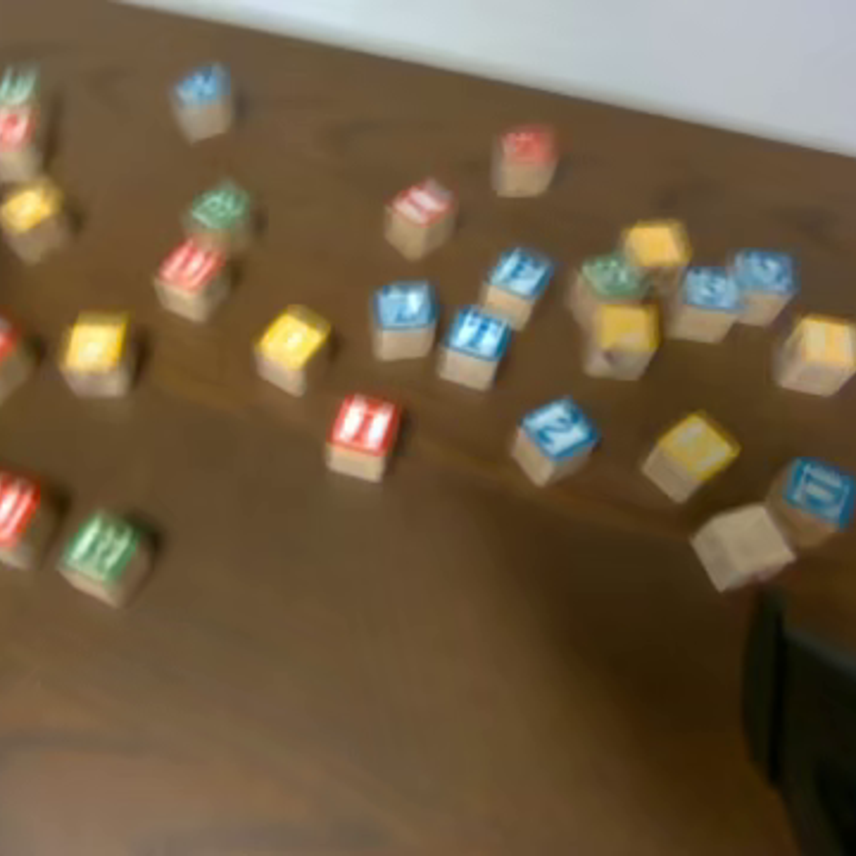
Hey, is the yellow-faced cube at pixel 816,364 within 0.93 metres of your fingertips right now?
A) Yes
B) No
A
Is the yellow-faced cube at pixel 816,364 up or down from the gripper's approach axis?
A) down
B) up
A
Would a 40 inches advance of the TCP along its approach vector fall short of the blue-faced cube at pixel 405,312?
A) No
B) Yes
A
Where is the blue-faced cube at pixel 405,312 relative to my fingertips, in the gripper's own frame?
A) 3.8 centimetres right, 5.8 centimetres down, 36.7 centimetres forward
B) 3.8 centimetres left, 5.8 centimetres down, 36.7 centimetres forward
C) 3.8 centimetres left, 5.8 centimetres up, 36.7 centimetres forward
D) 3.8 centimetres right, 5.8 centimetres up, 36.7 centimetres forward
A
